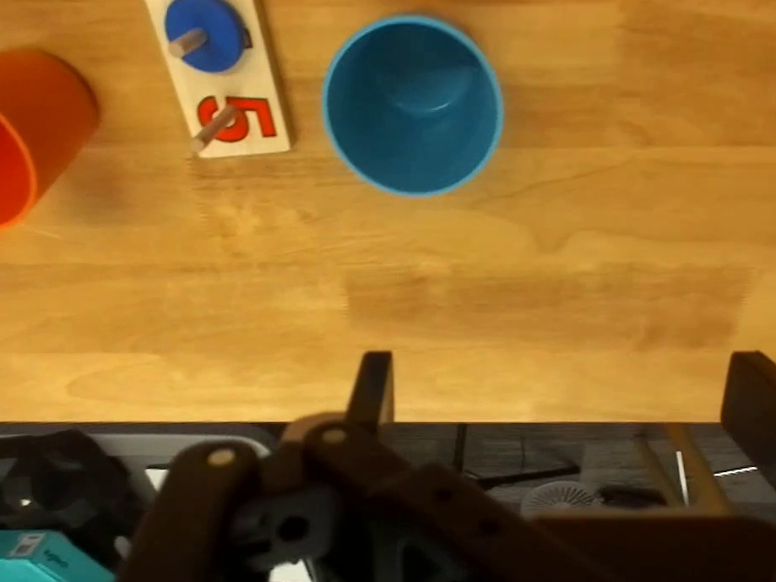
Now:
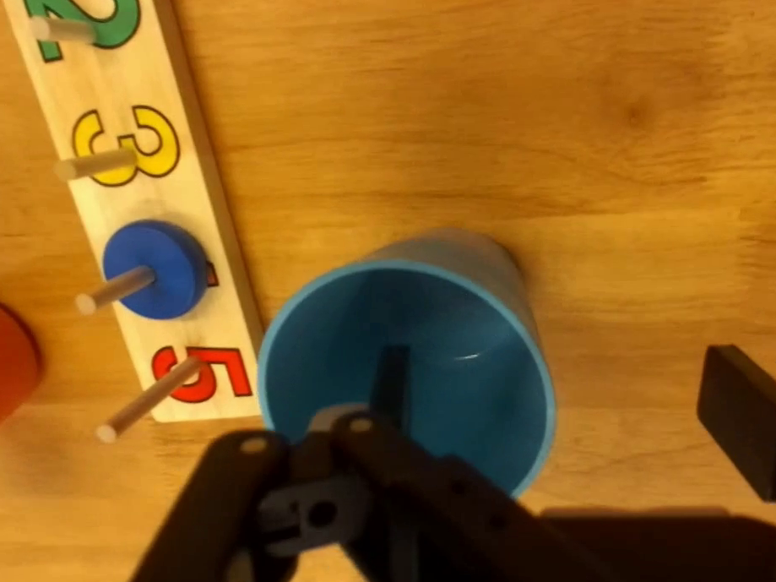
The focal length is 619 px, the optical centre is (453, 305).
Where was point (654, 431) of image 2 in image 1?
[554, 165]
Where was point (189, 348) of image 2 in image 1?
[228, 98]
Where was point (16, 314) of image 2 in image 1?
[74, 70]
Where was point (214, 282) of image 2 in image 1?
[249, 44]
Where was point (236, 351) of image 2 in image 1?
[265, 101]
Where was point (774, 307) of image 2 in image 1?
[635, 76]
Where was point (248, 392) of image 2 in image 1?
[273, 133]
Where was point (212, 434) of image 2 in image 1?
[239, 171]
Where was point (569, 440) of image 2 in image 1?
[499, 172]
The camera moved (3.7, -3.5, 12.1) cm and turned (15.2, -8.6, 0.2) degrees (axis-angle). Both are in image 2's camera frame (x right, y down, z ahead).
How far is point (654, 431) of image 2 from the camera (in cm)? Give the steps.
In image 1: (554, 165)
Lens distortion: small
With the camera's turn undone = (554, 165) rotated by (-15.2, 8.6, -0.2) degrees = (649, 329)
Parallax in y = 329 − 431 = -102 px
Pixels from centre = 329 − 305 = 24 px
Depth = (focal length × move down − pixels from centre × move ahead) / parallax = (619 × (-3.5) − 24 × 12.1) / (-102) = (-2166.5 − 290.4) / (-102) = -2456.9 / (-102) = 24.1 cm
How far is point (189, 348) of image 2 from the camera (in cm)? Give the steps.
In image 1: (228, 98)
Lens distortion: small
With the camera's turn undone = (228, 98) rotated by (-15.2, 8.6, -0.2) degrees = (337, 275)
Parallax in x = 337 − 189 = 148 px
Pixels from centre = 337 − 453 = -116 px
Depth = (focal length × move right − pixels from centre × move ahead) / parallax = (619 × 3.7 − (-116) × 12.1) / 148 = (2290.3 − (-1403.6)) / 148 = 3693.9 / 148 = 25.0 cm
